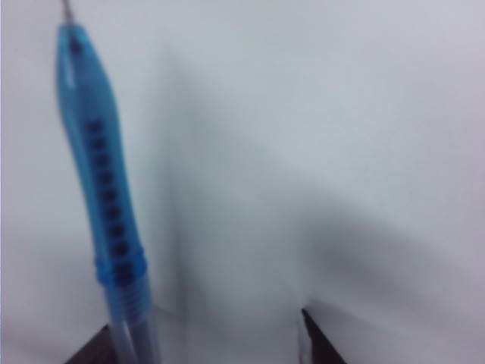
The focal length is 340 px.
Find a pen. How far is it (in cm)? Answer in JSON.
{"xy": [85, 94], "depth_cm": 8.6}
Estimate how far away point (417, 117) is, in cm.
8.6
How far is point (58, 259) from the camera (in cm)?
10.4
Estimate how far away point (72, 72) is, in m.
0.084
